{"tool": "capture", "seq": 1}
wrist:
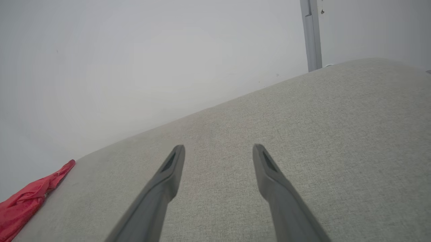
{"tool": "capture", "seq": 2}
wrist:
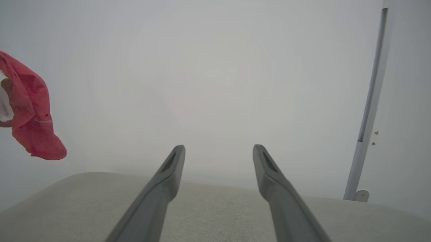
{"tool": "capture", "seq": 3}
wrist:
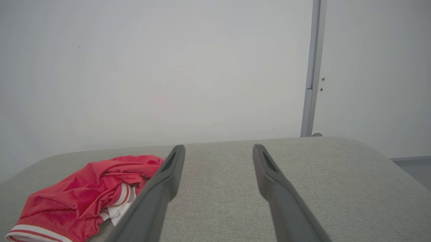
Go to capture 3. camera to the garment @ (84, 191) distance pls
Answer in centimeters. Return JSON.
{"value_cm": 26.4}

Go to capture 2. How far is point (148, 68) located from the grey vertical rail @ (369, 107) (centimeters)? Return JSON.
{"value_cm": 71.9}

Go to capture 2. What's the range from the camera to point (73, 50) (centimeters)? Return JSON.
{"value_cm": 65.4}

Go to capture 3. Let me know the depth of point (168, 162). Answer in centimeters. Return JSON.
{"value_cm": 9.2}

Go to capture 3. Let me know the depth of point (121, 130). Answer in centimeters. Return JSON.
{"value_cm": 70.9}

